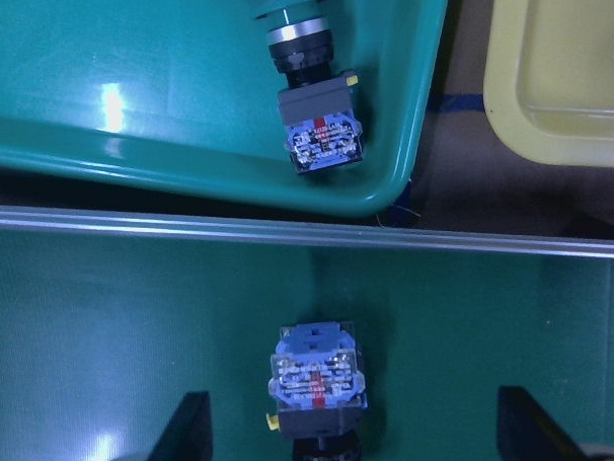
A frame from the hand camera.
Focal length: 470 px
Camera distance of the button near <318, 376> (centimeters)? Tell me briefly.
The button near <318, 376> has a depth from the camera of 18.2 cm.

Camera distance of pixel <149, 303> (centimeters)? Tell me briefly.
Pixel <149, 303> has a depth from the camera of 20.3 cm.

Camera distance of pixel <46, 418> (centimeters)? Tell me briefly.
Pixel <46, 418> has a depth from the camera of 22.2 cm.

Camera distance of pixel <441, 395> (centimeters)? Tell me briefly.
Pixel <441, 395> has a depth from the camera of 20.6 cm.

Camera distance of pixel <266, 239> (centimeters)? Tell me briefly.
Pixel <266, 239> has a depth from the camera of 19.1 cm.

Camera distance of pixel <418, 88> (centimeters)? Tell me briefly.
Pixel <418, 88> has a depth from the camera of 21.4 cm.

